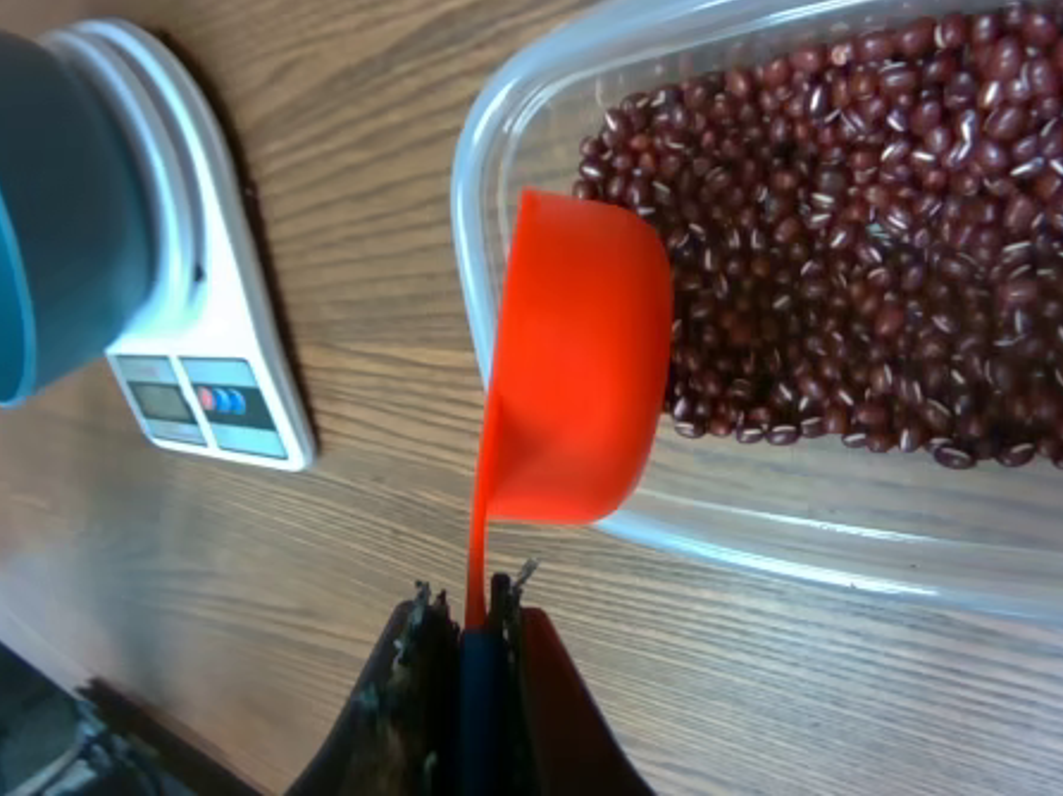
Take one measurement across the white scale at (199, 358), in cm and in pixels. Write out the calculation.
Real size ≈ 21.6 cm
Opposite edges: (100, 19), (228, 458)
Size in pixels = √((228 − 100)² + (458 − 19)²) = 457 px
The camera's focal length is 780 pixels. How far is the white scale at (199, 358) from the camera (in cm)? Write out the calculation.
Depth = focal length × real size / size in pixels = 780 × 21.6 / 457 = 36.9 cm
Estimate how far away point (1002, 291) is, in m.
0.158
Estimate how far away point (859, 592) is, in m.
0.229
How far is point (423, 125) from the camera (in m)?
0.275
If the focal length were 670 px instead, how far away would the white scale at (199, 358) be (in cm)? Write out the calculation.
Depth = focal length × real size / size in pixels = 670 × 21.6 / 457 = 31.7 cm
